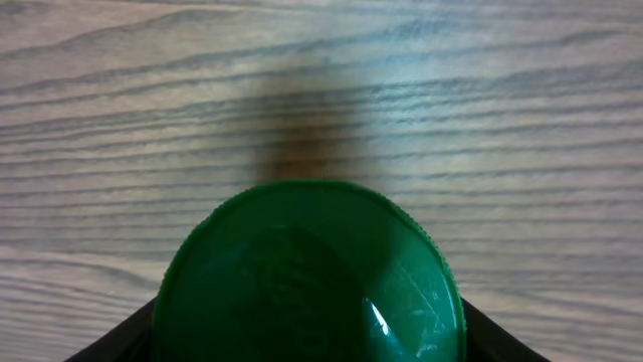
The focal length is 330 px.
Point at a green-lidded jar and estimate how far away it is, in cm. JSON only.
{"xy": [308, 280], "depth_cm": 6.4}
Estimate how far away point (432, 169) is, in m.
0.149
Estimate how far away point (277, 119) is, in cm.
14.8
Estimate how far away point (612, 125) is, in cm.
14.1
